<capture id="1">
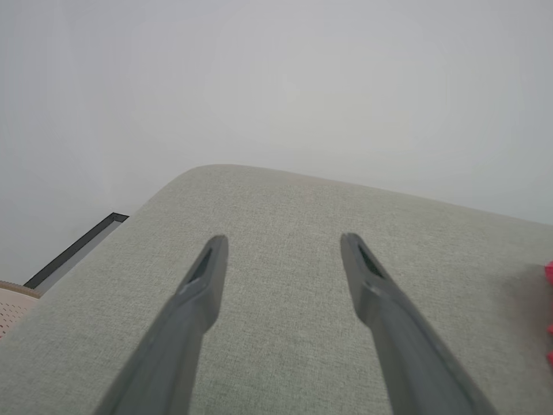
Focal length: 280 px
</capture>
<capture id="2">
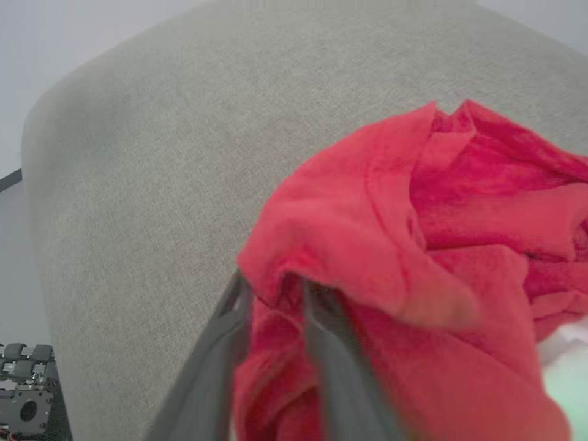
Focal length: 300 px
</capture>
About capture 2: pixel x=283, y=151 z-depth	8.6 inches
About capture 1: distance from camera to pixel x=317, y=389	8.1 inches
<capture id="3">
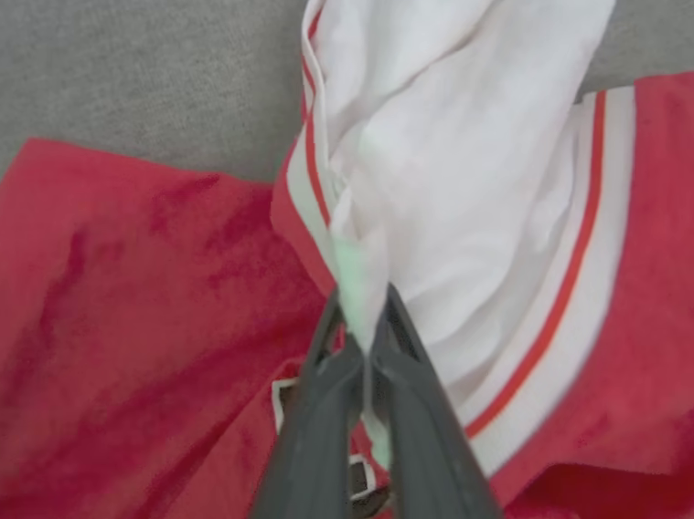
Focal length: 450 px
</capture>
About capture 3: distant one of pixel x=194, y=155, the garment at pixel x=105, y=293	pixel x=194, y=155
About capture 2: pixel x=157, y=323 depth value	7.0 inches
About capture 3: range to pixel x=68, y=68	6.8 inches
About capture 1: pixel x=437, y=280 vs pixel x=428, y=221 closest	pixel x=437, y=280
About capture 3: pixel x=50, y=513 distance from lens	5.9 inches
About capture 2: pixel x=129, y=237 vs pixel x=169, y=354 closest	pixel x=169, y=354
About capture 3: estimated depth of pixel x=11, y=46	6.7 inches
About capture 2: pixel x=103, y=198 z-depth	9.0 inches
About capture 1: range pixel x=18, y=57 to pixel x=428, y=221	31.1 inches
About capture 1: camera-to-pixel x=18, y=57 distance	20.8 inches
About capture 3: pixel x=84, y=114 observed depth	6.7 inches
